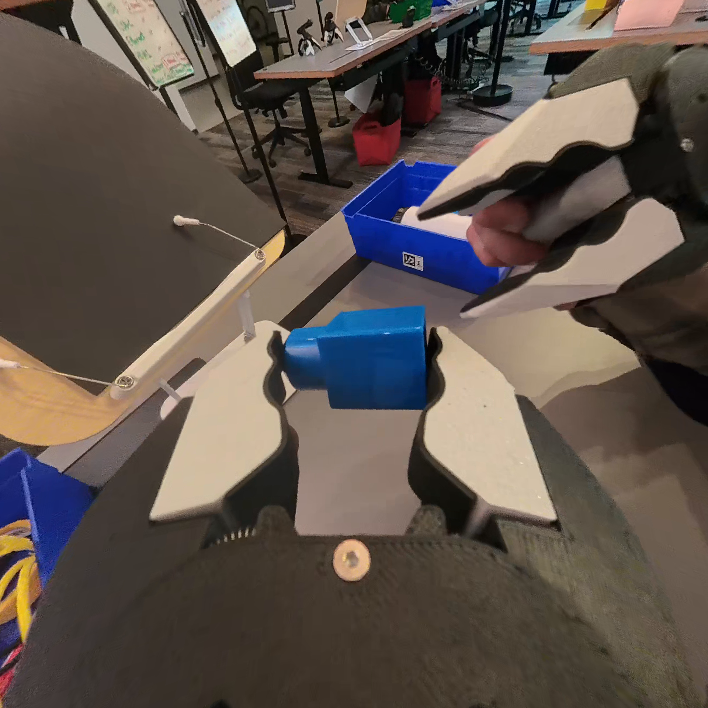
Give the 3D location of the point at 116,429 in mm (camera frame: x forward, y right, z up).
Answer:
(451, -361, -114)

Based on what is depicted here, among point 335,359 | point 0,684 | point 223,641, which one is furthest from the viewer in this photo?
point 0,684

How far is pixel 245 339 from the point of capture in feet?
1.60

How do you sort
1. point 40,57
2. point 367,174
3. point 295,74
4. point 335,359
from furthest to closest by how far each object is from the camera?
point 367,174 → point 295,74 → point 40,57 → point 335,359

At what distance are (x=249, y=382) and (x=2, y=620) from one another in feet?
1.45

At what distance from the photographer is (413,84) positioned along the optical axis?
9.107 ft

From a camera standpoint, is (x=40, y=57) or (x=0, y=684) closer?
(x=0, y=684)

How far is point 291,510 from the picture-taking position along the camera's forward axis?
337 mm

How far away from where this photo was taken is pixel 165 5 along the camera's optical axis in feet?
14.45

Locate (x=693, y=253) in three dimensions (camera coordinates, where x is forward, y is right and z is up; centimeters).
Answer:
(12.7, 14.5, 4.3)

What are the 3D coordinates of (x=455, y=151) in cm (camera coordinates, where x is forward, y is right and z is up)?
(248.7, 84.8, 170.0)

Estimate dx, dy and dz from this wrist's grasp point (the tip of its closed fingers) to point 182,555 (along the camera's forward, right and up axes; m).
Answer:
(-0.090, -0.031, -0.046)

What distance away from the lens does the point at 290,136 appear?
289.2cm

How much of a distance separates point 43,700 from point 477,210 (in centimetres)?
19.4

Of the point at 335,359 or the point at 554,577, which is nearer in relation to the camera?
the point at 554,577

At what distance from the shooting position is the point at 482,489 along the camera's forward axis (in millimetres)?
63

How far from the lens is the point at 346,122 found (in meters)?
3.31

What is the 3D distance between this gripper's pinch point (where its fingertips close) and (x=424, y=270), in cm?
42.7

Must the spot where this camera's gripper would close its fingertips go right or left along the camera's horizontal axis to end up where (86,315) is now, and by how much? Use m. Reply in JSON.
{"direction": "left", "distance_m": 0.241}

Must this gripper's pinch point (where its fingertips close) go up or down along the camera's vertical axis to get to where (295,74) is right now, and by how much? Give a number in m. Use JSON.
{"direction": "up", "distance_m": 1.773}

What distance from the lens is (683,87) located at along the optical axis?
0.12 meters

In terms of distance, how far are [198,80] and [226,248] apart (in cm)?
659.9

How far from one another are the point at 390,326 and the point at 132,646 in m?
0.09

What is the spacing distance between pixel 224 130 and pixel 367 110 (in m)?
2.06

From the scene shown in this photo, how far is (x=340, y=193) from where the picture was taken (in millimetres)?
2359

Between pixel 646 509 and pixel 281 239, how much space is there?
0.50 metres
